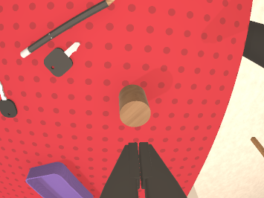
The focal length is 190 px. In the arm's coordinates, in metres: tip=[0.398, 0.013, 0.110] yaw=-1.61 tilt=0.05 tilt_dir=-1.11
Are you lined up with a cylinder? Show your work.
Cylinder: at (134, 106)
Going straight down, the gripper lands at: (131, 102)
Offset right in the image ≈ 0.003 m
Offset up in the image ≈ -0.004 m
Image right, in the arm's axes = (cos(yaw), sin(yaw)) = (cos(-1.61), sin(-1.61)) = (-0.039, -0.999)
Image up, in the arm's axes = (-sin(yaw), cos(yaw)) = (0.999, -0.039)
Move = offset right · image right + offset up · image up = 0.003 · (-0.039, -0.999) + (-0.004) · (0.999, -0.039) = (-0.004, -0.003) m
Target = tip + move = (0.398, 0.013) + (-0.004, -0.003) = (0.394, 0.010) m
Length of the move = √((-0.004)² + (-0.003)²) = 0.005 m
Lined up (within 0.02 m)? 0.005 < 0.02, so yes
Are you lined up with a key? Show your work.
Key: at (60, 60)
Going straight down, the gripper lands at: (131, 102)
Offset right in the image ≈ -0.073 m
Offset up in the image ≈ 0.035 m
Image right, in the arm's axes = (cos(yaw), sin(yaw)) = (cos(-1.61), sin(-1.61)) = (-0.039, -0.999)
Image up, in the arm's axes = (-sin(yaw), cos(yaw)) = (0.999, -0.039)
Move = offset right · image right + offset up · image up = -0.073 · (-0.039, -0.999) + 0.035 · (0.999, -0.039) = (0.038, 0.072) m
Target = tip + move = (0.398, 0.013) + (0.038, 0.072) = (0.436, 0.085) m
Length of the move = √(0.038² + 0.072²) = 0.081 m
Lined up (within 0.02 m)? 0.081 ≥ 0.02, so no
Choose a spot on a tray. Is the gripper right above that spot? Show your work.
Tray: at (59, 188)
Going straight down, the gripper lands at: (131, 102)
Offset right in the image ≈ -0.122 m
Offset up in the image ≈ -0.200 m
Image right, in the arm's axes = (cos(yaw), sin(yaw)) = (cos(-1.61), sin(-1.61)) = (-0.039, -0.999)
Image up, in the arm's axes = (-sin(yaw), cos(yaw)) = (0.999, -0.039)
Move = offset right · image right + offset up · image up = -0.122 · (-0.039, -0.999) + (-0.200) · (0.999, -0.039) = (-0.195, 0.130) m
Target = tip + move = (0.398, 0.013) + (-0.195, 0.130) = (0.203, 0.143) m
Length of the move = √((-0.195)² + 0.130²) = 0.234 m
Lined up (within 0.02 m)? 0.234 ≥ 0.02, so no
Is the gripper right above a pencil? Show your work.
Pencil: at (67, 26)
Going straight down, the gripper lands at: (131, 102)
Offset right in the image ≈ -0.062 m
Offset up in the image ≈ 0.072 m
Image right, in the arm's axes = (cos(yaw), sin(yaw)) = (cos(-1.61), sin(-1.61)) = (-0.039, -0.999)
Image up, in the arm's axes = (-sin(yaw), cos(yaw)) = (0.999, -0.039)
Move = offset right · image right + offset up · image up = -0.062 · (-0.039, -0.999) + 0.072 · (0.999, -0.039) = (0.074, 0.059) m
Target = tip + move = (0.398, 0.013) + (0.074, 0.059) = (0.472, 0.072) m
Length of the move = √(0.074² + 0.059²) = 0.095 m
Lined up (within 0.02 m)? 0.095 ≥ 0.02, so no
